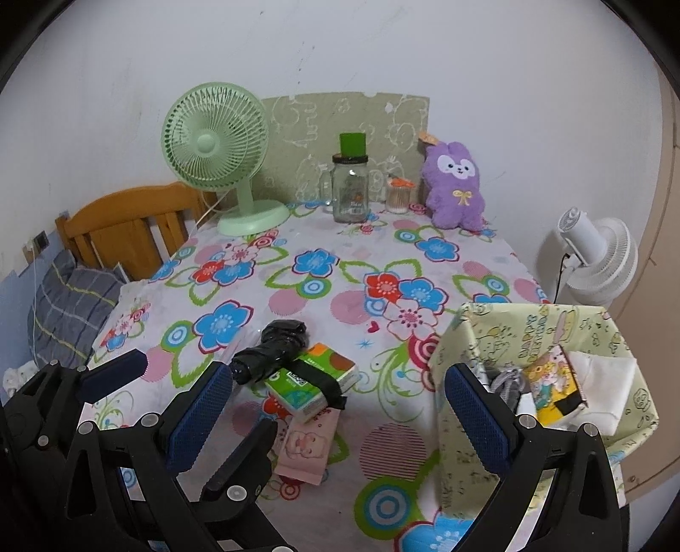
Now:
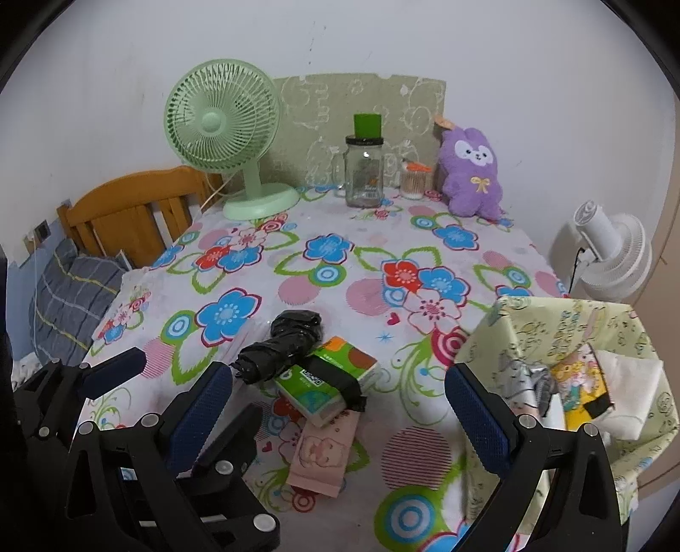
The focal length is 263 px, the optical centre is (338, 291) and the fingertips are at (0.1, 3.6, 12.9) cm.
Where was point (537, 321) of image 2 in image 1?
[503, 325]
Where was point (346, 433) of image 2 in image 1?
[328, 428]
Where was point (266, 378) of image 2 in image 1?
[256, 379]
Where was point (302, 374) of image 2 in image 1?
[288, 376]
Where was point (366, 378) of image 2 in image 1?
[346, 379]
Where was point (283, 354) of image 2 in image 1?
[271, 357]
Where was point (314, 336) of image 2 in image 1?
[300, 342]
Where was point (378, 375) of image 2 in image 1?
[357, 377]
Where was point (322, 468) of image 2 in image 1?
[306, 459]
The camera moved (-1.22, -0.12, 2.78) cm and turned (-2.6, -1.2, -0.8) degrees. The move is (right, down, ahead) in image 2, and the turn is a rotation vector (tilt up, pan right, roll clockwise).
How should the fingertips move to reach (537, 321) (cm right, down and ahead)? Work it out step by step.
Same point in image 1: (503, 325)
Lens distortion: too large to triangulate
Estimated depth ≈ 16.0 cm
Right of the camera ≈ 15.6 cm
Down from the camera ≈ 2.4 cm
From the fingertips = (right, down, depth) − fingertips = (15.6, 2.4, 16.0) − (0.1, 3.6, 12.9) = (15.5, -1.2, 3.1) cm
Would the fingertips close on that exact spot? no
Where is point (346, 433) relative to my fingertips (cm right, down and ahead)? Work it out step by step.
Same point in image 1: (328, 428)
Lens distortion: noticeable, but triangulation still works here
With the camera's turn undone = (328, 428) rotated by (2.6, 1.2, 0.8) degrees = (332, 413)
Shift in y = 413 − 433 = -20 px
Pixels from centre = 413 − 291 = 122 px
Depth = (focal length × move down − pixels from centre × move ahead) / shift = (263 × (-0.12) − 122 × 2.78) / (-20) = (-31.56 − 339.16) / (-20) = -370.72 / (-20) = 18.5 cm
Right of the camera ≈ 0.7 cm
Down from the camera ≈ 11.2 cm
From the fingertips = (right, down, depth) − fingertips = (0.7, 11.2, 18.5) − (0.1, 3.6, 12.9) = (0.6, 7.6, 5.6) cm
Would the fingertips close on that exact spot? no
